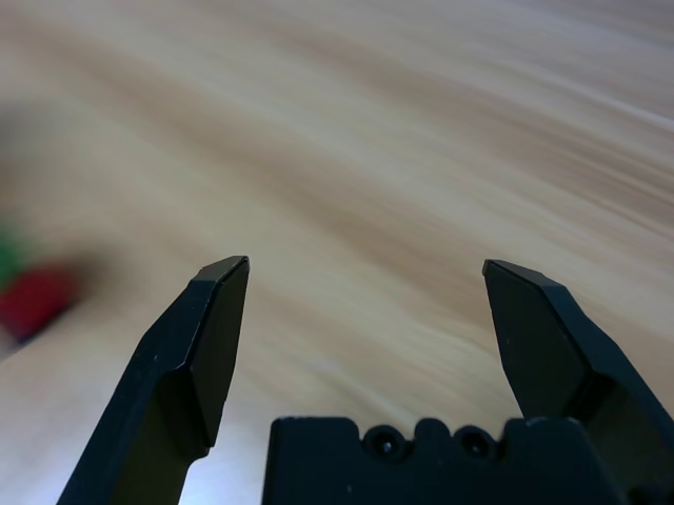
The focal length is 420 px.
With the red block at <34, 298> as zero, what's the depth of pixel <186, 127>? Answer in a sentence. The extra depth of pixel <186, 127> over the red block at <34, 298> is 14.9cm.
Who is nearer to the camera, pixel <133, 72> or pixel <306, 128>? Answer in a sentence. In the depth comparison of pixel <133, 72> and pixel <306, 128>, the closer one is pixel <306, 128>.
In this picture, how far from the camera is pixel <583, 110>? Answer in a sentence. Seen from the camera, pixel <583, 110> lies at a depth of 38.9cm.
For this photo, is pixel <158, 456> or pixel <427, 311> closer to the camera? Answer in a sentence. For pixel <158, 456> versus pixel <427, 311>, closer to the camera is pixel <158, 456>.
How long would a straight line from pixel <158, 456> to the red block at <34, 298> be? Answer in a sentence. A string stretched from pixel <158, 456> to the red block at <34, 298> would measure 21.3cm.
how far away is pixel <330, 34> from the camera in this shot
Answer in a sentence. Looking through the camera, pixel <330, 34> is about 48.8cm away.
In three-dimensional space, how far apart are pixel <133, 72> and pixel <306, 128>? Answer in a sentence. Taking depth into account, pixel <133, 72> and pixel <306, 128> are 21.4cm apart.
